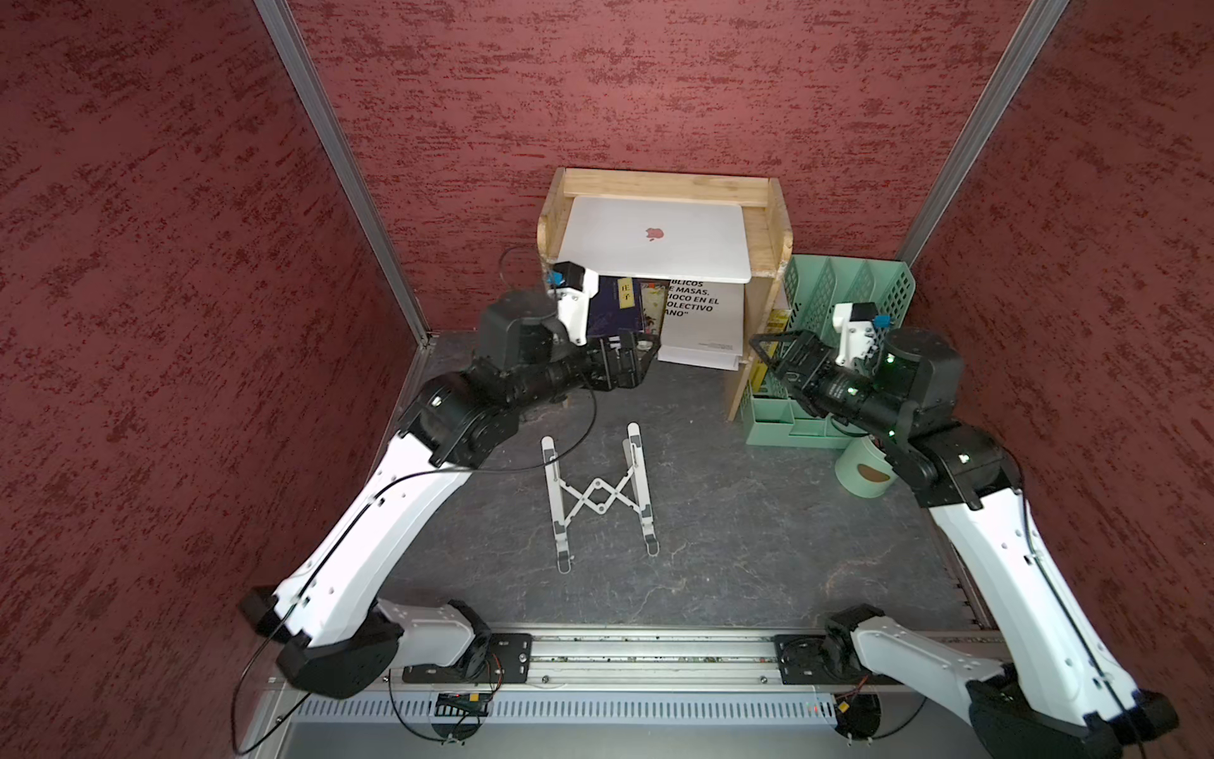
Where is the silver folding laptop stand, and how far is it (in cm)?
(599, 495), 88.0 cm
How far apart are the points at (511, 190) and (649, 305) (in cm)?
37.4
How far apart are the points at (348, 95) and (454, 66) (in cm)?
20.9
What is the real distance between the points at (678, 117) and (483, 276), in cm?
57.4
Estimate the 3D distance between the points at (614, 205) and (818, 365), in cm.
48.6
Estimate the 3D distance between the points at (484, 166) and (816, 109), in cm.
63.9
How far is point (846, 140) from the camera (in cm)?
87.6
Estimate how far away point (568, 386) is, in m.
0.503
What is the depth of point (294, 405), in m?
0.788
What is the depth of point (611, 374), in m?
0.509
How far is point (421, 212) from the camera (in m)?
0.996
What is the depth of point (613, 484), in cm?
88.8
